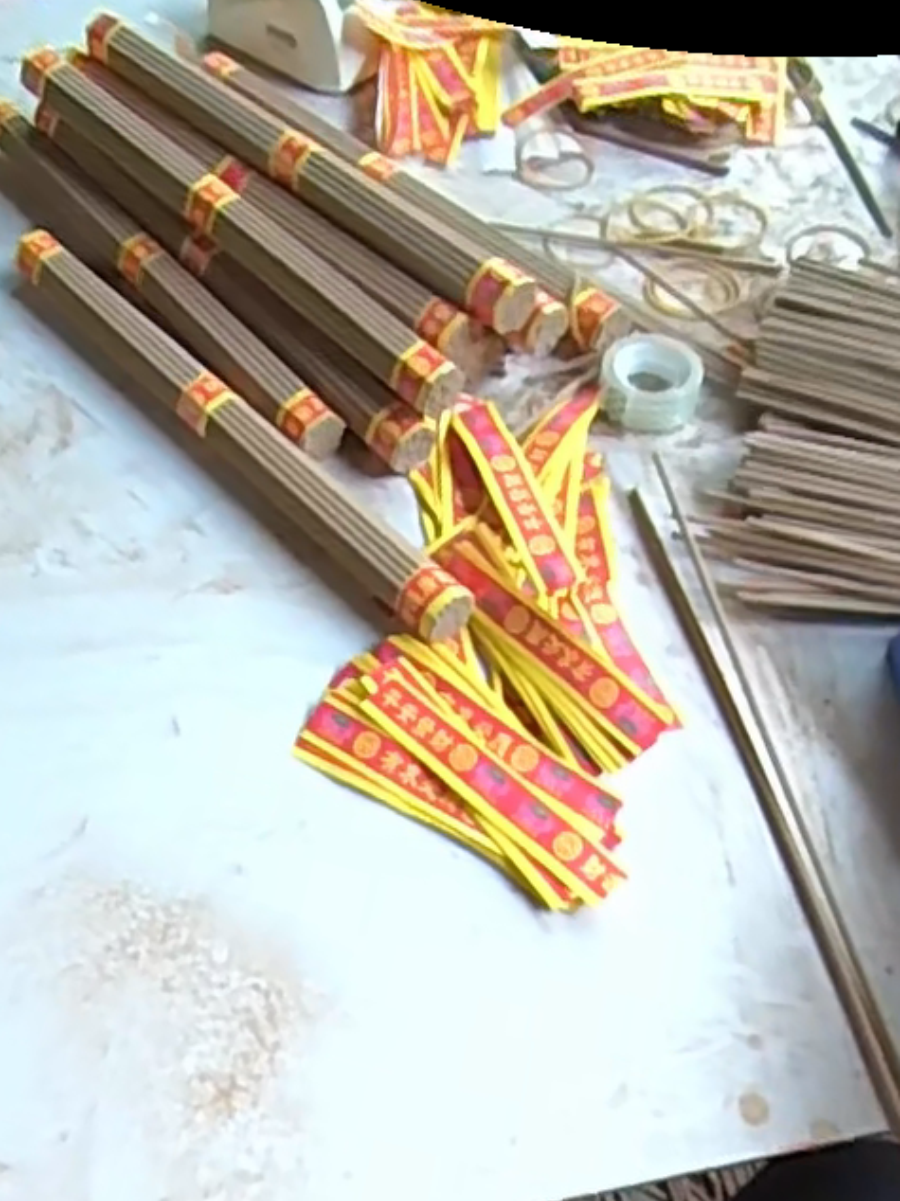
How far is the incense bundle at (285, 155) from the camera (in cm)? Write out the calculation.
Endpoints: (90, 23), (529, 316)
Physical span ≈ 26.5 cm
Span in pixels = √((529 − 90)² + (316 − 23)²) = 528 px
Focal length ≈ 1150 px
Depth = focal length × physical span / span in pixels = 1150 × 26.5 / 528 = 57.7 cm
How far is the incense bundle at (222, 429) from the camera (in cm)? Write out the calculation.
Endpoints: (16, 250), (459, 629)
Physical span ≈ 27.2 cm
Span in pixels = √((459 − 16)² + (629 − 250)²) = 583 px
Depth = focal length × physical span / span in pixels = 1150 × 27.2 / 583 = 53.7 cm
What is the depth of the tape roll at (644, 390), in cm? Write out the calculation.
Endpoints: (597, 379), (703, 378)
Physical span ≈ 5.0 cm
Span in pixels = √((703 − 597)² + (379 − 378)²) = 106 px
Depth = focal length × physical span / span in pixels = 1150 × 5.0 / 106 = 54.2 cm
